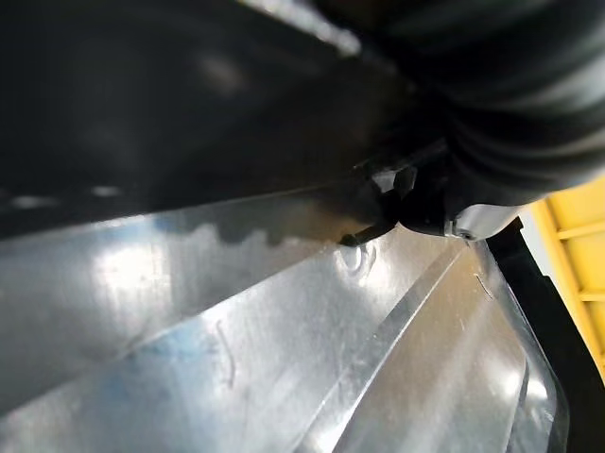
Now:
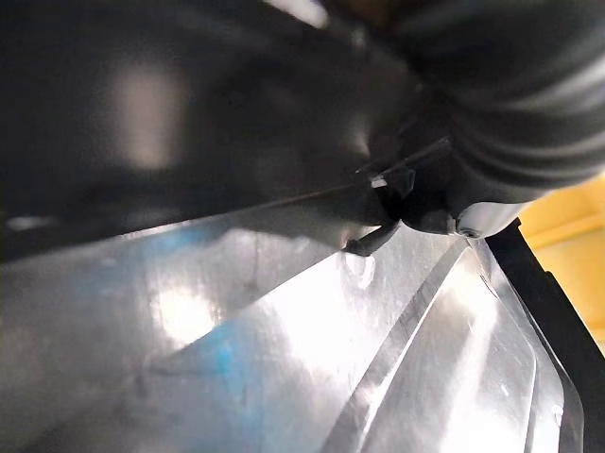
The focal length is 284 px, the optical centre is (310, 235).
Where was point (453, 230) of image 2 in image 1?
on the gripper
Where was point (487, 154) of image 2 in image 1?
on the gripper
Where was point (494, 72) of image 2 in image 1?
on the gripper
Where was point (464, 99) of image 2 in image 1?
on the gripper
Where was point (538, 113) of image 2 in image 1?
on the gripper
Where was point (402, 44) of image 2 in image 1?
on the gripper
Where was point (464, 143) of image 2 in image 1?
on the gripper
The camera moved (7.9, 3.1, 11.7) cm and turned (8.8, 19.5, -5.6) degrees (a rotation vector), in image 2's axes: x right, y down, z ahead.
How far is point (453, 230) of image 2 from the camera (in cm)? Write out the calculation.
Same point in image 1: it moves with the camera, so can't triangulate
Depth ≈ 8.7 cm
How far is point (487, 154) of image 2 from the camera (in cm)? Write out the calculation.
Same point in image 1: it moves with the camera, so can't triangulate
Depth ≈ 6.0 cm
